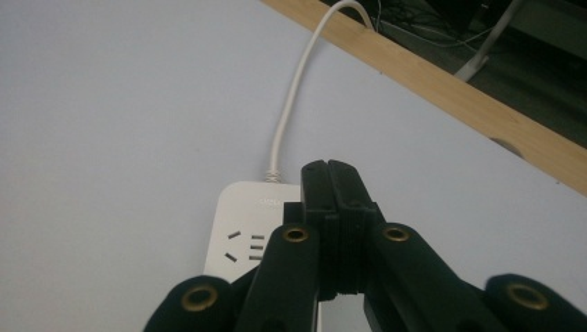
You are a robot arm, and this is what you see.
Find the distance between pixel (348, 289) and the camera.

About 7.9 cm from the camera.

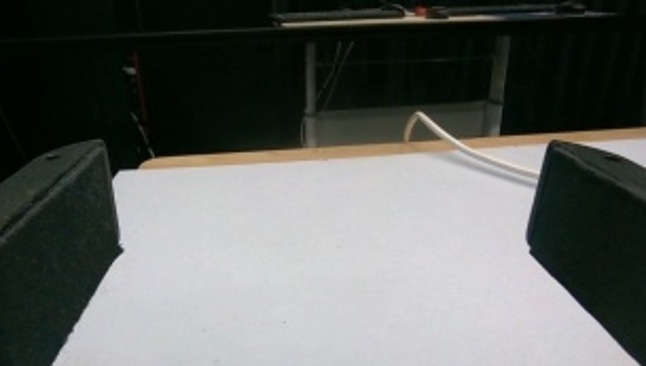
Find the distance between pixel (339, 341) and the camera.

About 22.2 cm from the camera.

